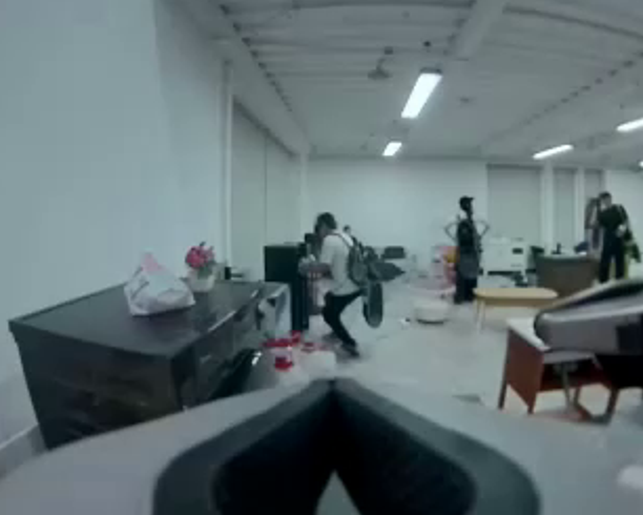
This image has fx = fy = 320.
Estimate depth: the spot at (59, 7). Round it.
About 0.7 m
The spot at (148, 5) is how far from the camera? Round it.
About 1.2 m
Estimate the distance between the camera and the spot at (450, 160). Round it.
About 4.9 m
